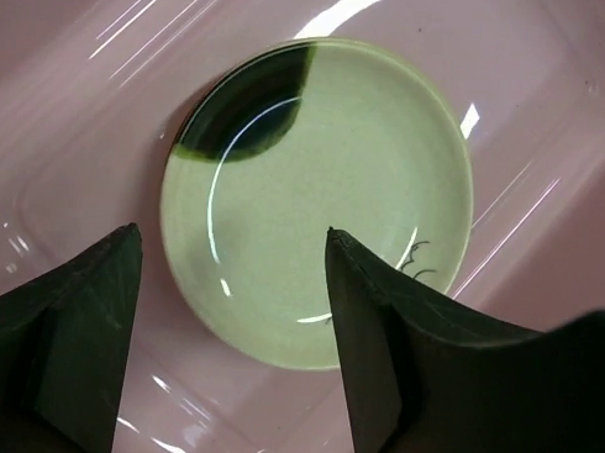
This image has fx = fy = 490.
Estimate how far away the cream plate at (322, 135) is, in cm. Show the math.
True size ~ 15.5 cm
Opposite edges: (181, 289), (446, 105)
Apparent size = sqrt((446 - 181)**2 + (289 - 105)**2) = 323 px
Distance from the camera = focal length * true size / apparent size = 490 * 15.5 / 323 = 23.5 cm
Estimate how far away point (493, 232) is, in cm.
29.5
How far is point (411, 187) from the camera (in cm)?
24.8
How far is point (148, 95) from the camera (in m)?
0.242
